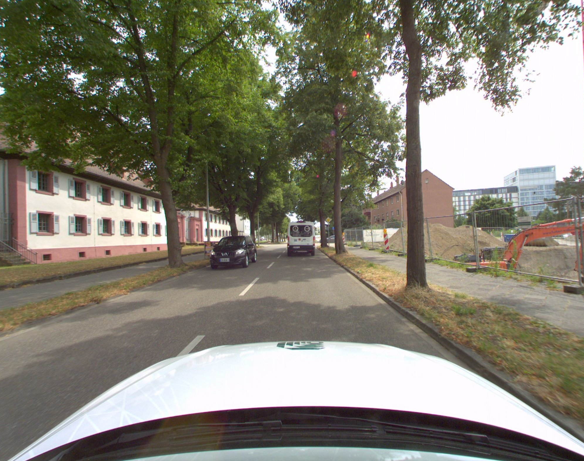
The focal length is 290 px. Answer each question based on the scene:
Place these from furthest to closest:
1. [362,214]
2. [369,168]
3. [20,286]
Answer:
[362,214] → [369,168] → [20,286]

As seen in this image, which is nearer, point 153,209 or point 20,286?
point 20,286

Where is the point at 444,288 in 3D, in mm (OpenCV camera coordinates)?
(3547, 1321, 6560)

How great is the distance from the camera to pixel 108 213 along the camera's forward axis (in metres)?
27.4

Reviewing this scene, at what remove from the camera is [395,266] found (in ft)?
38.0

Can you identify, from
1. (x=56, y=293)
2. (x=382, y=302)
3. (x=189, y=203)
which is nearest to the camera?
(x=382, y=302)

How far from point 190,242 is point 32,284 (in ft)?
133

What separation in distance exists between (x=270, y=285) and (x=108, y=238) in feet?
82.0

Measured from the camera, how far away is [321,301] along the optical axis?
21.5 feet

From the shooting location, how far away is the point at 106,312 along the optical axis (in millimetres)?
6173

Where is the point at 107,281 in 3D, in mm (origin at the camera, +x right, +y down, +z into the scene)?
(-6498, 1776, 10141)

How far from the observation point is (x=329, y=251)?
78.9 feet

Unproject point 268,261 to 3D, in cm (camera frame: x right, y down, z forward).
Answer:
(-136, 182, 1697)

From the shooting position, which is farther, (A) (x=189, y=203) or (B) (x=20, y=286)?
(A) (x=189, y=203)

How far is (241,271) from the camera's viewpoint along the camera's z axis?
40.6 ft

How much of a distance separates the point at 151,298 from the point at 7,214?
18.6 m

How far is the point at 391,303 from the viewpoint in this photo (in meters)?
5.94

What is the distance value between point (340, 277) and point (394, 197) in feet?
169

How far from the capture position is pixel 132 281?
1004 cm

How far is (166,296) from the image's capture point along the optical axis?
24.8 feet

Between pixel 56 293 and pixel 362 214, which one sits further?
pixel 362 214

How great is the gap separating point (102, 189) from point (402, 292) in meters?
29.5

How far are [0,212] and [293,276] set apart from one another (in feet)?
68.4
